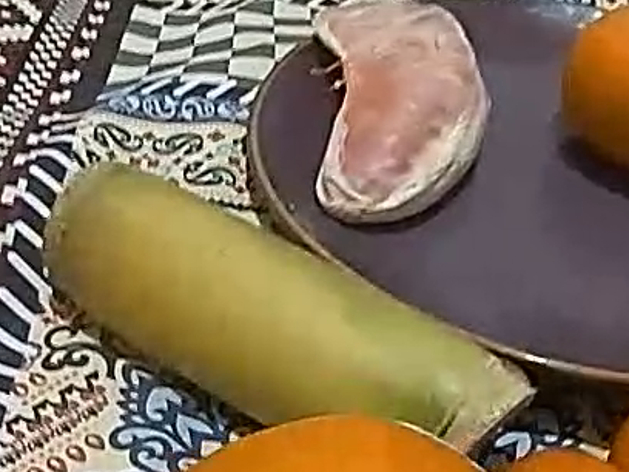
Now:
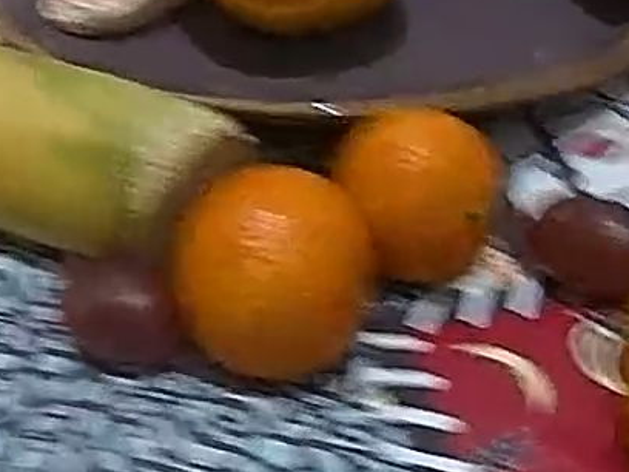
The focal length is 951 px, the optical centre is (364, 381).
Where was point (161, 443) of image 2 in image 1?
out of view
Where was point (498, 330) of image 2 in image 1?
out of view
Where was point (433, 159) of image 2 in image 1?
out of view
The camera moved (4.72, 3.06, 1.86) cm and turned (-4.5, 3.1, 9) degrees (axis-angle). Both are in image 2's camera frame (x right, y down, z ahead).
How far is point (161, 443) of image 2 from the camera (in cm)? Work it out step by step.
Match in image 1: out of view, so can't triangulate
Estimated depth ≈ 15.8 cm
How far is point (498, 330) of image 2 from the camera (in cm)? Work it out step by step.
Match in image 1: out of view, so can't triangulate
Estimated depth ≈ 17.9 cm
